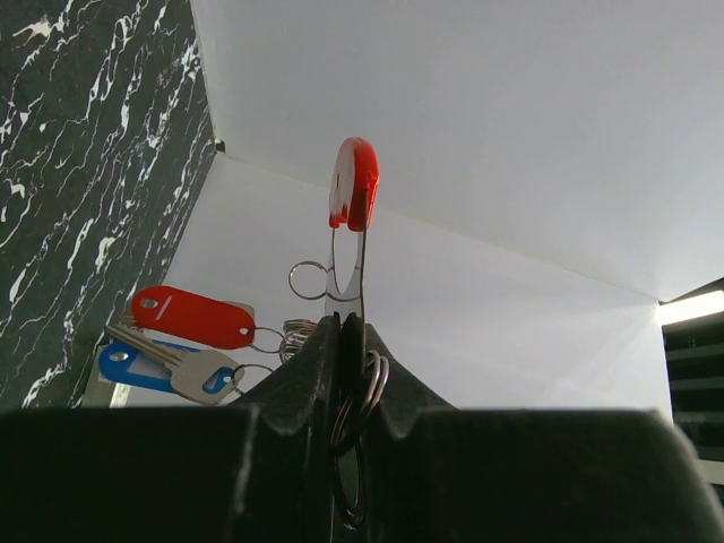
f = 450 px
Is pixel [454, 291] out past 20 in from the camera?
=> yep
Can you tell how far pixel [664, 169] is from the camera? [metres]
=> 0.612 m
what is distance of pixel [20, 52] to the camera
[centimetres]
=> 27.6 cm
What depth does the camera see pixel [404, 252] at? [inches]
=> 33.6 in
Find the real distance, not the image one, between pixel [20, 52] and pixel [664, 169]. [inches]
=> 28.6 in
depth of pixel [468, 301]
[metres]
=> 0.842 m
